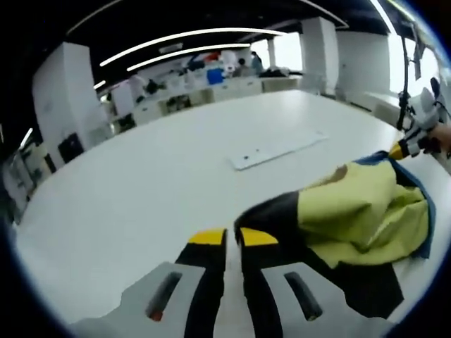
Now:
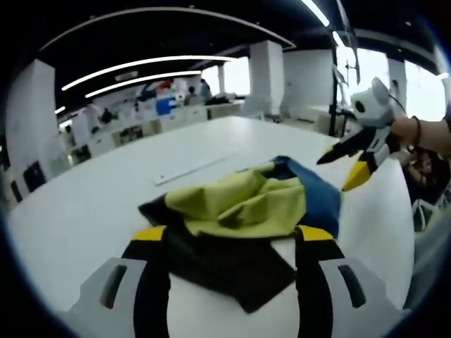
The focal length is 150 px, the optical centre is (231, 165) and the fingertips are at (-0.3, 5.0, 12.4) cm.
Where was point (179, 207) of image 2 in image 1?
[315, 226]
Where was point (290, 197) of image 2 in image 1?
[419, 213]
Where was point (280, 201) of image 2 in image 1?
[412, 217]
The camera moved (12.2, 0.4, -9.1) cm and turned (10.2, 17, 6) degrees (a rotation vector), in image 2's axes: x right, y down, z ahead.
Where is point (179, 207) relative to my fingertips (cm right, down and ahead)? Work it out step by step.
Match in image 1: (315, 226)
Lens distortion: too large to triangulate
Estimated depth ≈ 21.1 cm
Right of the camera ≈ -7.8 cm
Down from the camera ≈ 6.4 cm
Offset = (right, down, depth) - fingertips = (-7.8, 6.4, 21.1) - (-0.3, 5.0, 12.4) = (-7.5, 1.4, 8.7) cm
Is that point where the fingertips would close? no
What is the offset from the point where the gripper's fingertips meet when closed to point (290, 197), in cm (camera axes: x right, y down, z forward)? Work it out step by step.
Match in image 1: (419, 213)
Lens distortion: too large to triangulate
Estimated depth ≈ 19.5 cm
Right of the camera ≈ 8.3 cm
Down from the camera ≈ 4.5 cm
Offset = (right, down, depth) - fingertips = (8.3, 4.5, 19.5) - (-0.3, 5.0, 12.4) = (8.6, -0.5, 7.1) cm
Is that point where the fingertips would close? no
